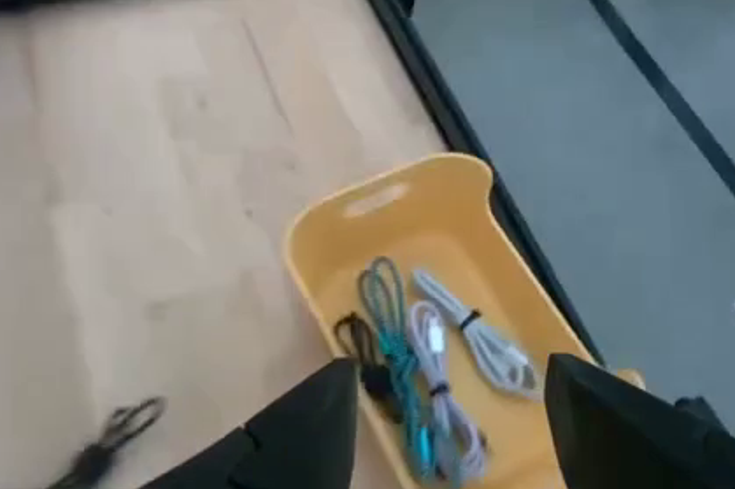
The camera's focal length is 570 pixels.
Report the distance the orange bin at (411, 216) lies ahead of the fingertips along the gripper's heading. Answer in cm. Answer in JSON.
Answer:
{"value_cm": 29.5}
